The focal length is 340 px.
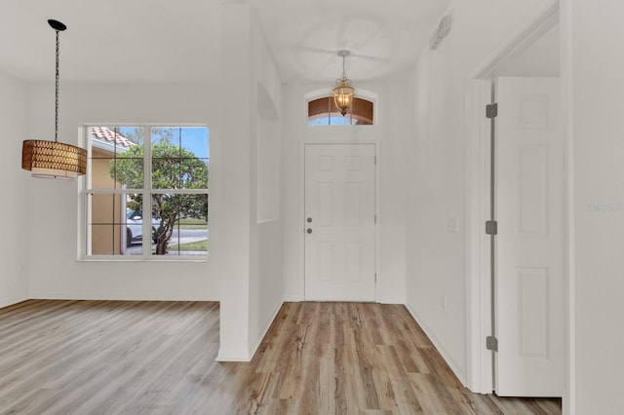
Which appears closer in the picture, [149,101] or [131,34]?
[131,34]

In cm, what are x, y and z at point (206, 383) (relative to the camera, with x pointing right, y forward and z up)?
(-73, 238, -122)

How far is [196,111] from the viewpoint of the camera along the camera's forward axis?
4613 mm

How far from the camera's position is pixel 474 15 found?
7.41 ft

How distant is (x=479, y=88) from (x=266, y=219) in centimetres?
260

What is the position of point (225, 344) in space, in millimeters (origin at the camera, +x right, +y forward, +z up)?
(-692, 2750, -1099)

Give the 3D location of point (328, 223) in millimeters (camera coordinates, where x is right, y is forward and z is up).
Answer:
(212, 4520, -212)

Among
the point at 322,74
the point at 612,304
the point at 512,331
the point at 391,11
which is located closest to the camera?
the point at 612,304

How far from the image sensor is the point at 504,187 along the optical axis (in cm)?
220

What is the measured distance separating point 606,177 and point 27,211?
5.88 meters

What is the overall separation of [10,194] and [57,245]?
83 cm

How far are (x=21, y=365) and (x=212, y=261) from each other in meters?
2.15

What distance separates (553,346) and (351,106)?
3.46 meters

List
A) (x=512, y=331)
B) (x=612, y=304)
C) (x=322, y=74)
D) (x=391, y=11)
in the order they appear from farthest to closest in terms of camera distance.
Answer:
(x=322, y=74) → (x=391, y=11) → (x=512, y=331) → (x=612, y=304)

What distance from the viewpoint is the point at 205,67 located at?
4113 millimetres

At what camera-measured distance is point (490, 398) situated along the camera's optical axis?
2.19 meters

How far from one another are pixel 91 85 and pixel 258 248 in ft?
11.5

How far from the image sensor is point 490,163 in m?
2.26

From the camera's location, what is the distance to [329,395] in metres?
2.22

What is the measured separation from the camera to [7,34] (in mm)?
3350

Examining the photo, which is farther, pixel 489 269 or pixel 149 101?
pixel 149 101

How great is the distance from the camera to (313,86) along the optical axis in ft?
14.8

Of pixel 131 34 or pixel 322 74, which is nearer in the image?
pixel 131 34
